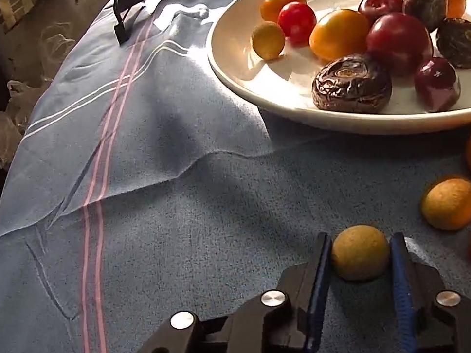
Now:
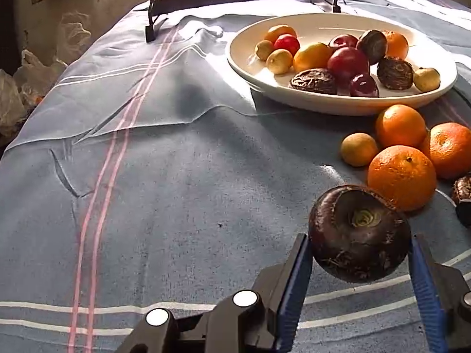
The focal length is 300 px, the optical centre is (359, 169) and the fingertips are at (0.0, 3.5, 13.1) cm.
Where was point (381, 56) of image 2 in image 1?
[441, 20]
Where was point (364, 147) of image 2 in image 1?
[464, 206]
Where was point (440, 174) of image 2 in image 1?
out of view
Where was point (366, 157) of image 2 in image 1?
[467, 218]
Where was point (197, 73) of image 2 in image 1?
[175, 85]
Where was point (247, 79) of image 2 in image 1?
[244, 96]
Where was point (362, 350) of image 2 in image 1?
out of view
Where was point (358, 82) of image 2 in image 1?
[430, 73]
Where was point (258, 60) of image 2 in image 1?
[257, 59]
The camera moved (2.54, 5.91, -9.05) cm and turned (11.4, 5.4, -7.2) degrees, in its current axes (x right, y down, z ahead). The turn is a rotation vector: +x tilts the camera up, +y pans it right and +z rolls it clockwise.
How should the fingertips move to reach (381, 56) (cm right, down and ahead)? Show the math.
Same point in image 1: (441, 20)
Lens distortion: too large to triangulate
Depth by eye ≈ 29.9 cm
Right of the camera ≈ 2.3 cm
Down from the camera ≈ -11.8 cm
From the fingertips = (right, down, depth) - fingertips = (2.3, -11.8, 29.9) - (0.0, 3.5, 13.1) = (2.3, -15.3, 16.8) cm
If I closed now, would that point be between the fingertips? no
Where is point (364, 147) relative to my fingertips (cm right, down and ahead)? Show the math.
Same point in image 1: (464, 206)
Lens distortion: small
Without the rotation = (464, 206) rotated by (-11.4, -5.4, 7.2) degrees = (428, 279)
Disparity in y = 279 - 147 = 132 px
Pixels from centre = 279 - 169 = 110 px
Depth = (focal length × move down - pixels from centre × move ahead) / disparity = (300 × 5.91 - 110 × (-9.05)) / 132 = (1773 - (-995.5)) / 132 = 2768.5 / 132 = 21.0 cm
Right of the camera = (x - centre x) × depth / focal length = (364 - 359) × 21.0 / 300 = 0.3 cm
Down from the camera = (y - centre y) × depth / focal length = (147 - 169) × 21.0 / 300 = -1.5 cm
From the fingertips = (right, down, depth) - fingertips = (0.3, -1.5, 21.0) - (0.0, 3.5, 13.1) = (0.3, -5.0, 7.9) cm
If I closed now, would that point be between the fingertips? no
